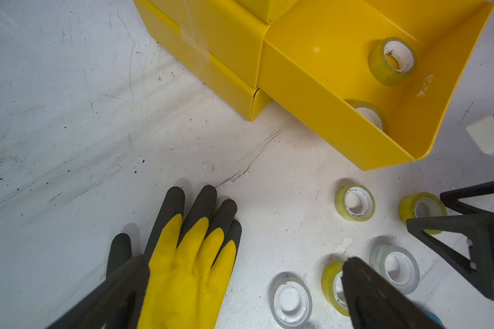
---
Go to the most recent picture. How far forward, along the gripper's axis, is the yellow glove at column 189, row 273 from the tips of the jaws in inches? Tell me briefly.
2.9 inches from the fingertips.
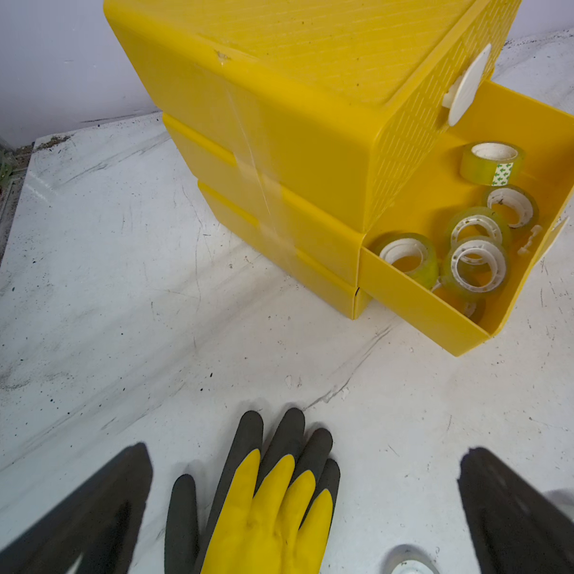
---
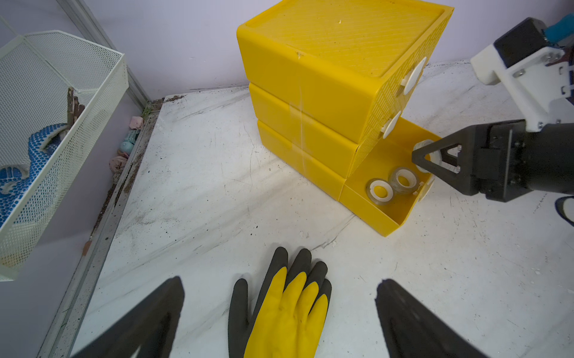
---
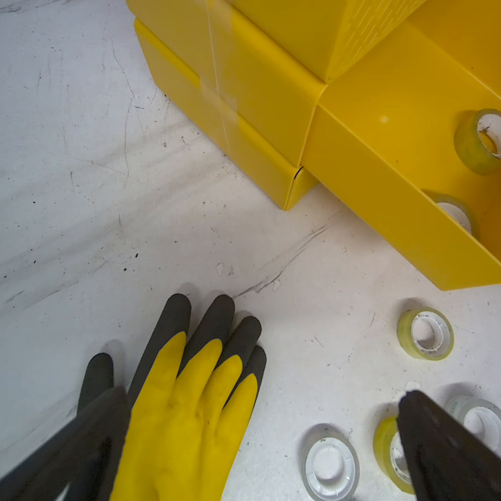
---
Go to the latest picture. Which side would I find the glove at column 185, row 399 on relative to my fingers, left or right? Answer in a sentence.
That's left.
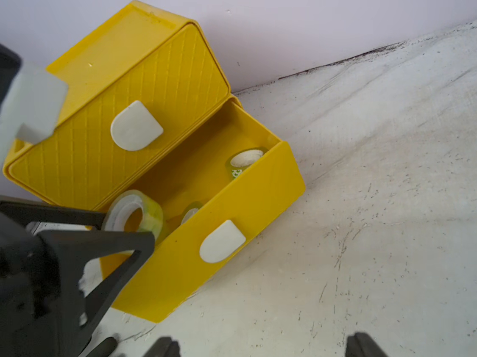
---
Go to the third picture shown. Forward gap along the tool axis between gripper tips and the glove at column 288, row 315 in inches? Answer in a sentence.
It's 3.9 inches.
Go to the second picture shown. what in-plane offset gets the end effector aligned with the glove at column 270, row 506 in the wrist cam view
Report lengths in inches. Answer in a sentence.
The offset is 1.2 inches to the left and 6.8 inches down.
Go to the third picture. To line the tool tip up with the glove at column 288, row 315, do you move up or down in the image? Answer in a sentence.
The answer is down.
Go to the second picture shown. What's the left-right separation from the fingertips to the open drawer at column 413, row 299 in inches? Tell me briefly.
Approximately 2.7 inches to the right.
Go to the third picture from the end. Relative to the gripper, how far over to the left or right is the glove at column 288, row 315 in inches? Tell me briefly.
Looks like 0.3 inches to the right.
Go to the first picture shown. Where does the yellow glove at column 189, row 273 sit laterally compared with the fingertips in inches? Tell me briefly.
2.4 inches to the left, more or less.
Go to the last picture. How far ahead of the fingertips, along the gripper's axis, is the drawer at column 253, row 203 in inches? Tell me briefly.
5.9 inches.
